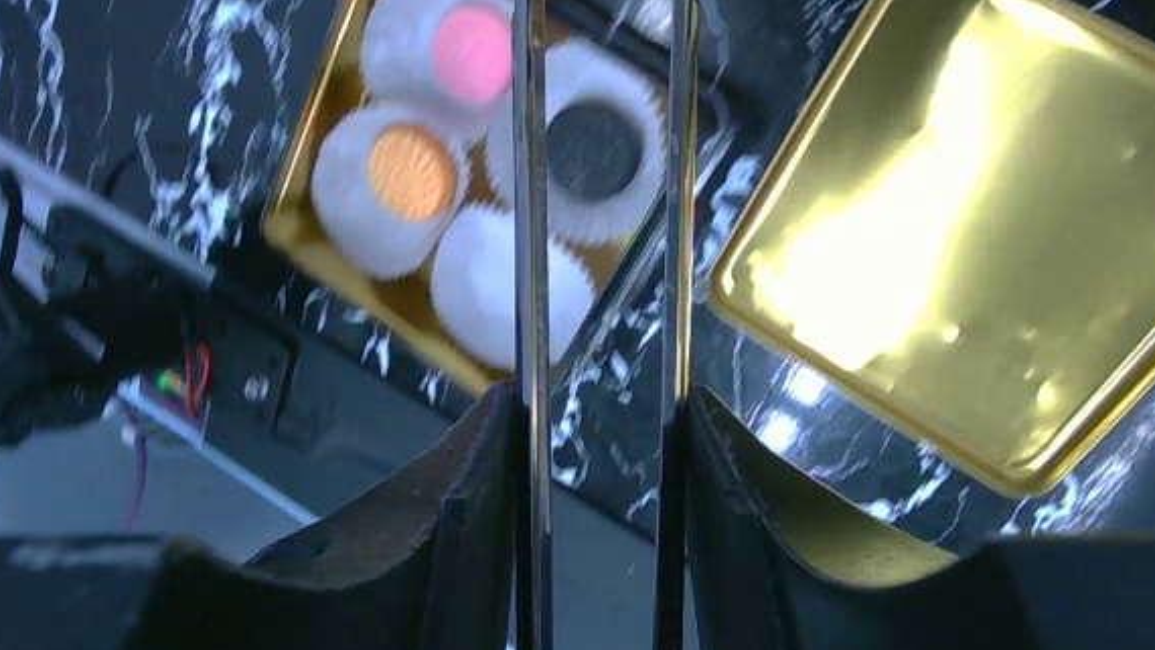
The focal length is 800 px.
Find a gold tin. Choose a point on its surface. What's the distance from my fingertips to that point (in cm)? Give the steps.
Where the fingertips would meet: pixel (600, 399), depth ~ 14.9 cm
Gold tin: pixel (991, 231), depth ~ 32.8 cm
Ahead = object depth - fingertip depth = 32.8 - 14.9 = 17.9 cm
Right of the fingertips ~ 16.1 cm
Down from the fingertips ~ -4.6 cm
Total distance = sqrt(ahead**2 + right**2 + down**2) = sqrt(17.9**2 + 16.1**2 + (-4.6)**2) = 24.5 cm
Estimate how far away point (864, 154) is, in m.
0.337
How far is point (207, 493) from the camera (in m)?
0.541
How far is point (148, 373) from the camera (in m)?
0.471
